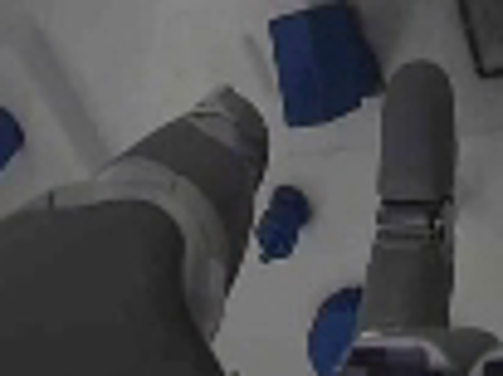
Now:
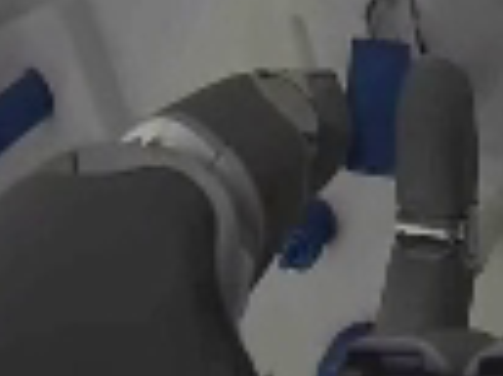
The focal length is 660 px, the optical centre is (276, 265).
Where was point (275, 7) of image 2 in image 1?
[225, 29]
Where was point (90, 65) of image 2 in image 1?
[54, 97]
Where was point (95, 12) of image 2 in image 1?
[50, 46]
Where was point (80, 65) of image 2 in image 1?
[44, 98]
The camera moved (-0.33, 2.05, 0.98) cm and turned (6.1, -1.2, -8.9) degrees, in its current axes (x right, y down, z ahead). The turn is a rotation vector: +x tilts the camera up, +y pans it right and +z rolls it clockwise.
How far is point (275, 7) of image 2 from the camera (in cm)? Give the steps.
Same point in image 1: (225, 29)
Lens distortion: too large to triangulate
Estimated depth ≈ 16.4 cm
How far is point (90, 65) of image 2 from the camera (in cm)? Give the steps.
Same point in image 1: (54, 97)
Lens distortion: too large to triangulate
Estimated depth ≈ 21.8 cm
